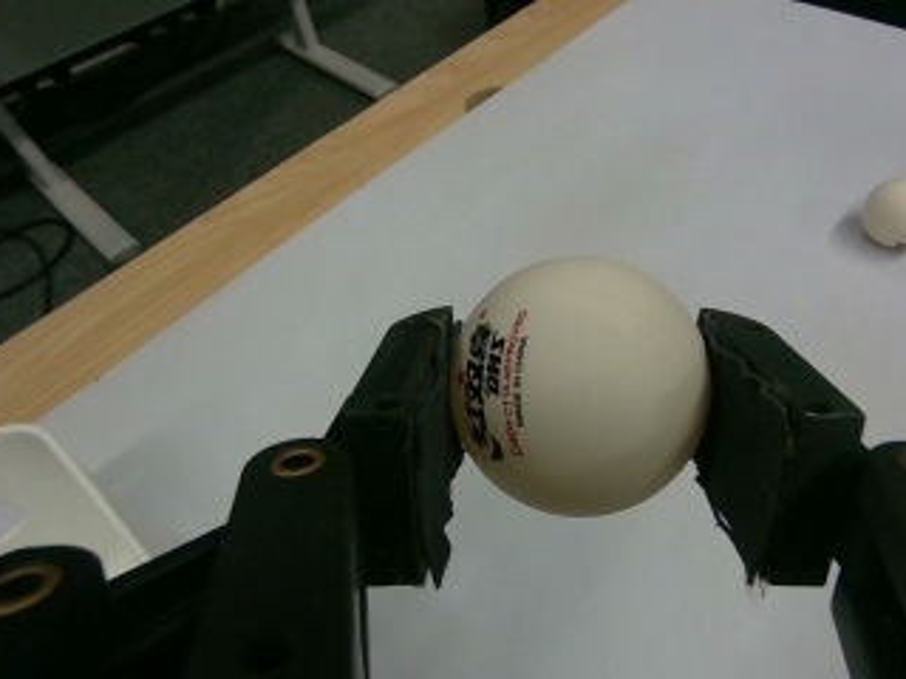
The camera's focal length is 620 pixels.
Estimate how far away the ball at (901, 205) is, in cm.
34.3
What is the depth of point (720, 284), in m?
0.352
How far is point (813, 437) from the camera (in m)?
0.071
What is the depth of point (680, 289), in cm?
35.2
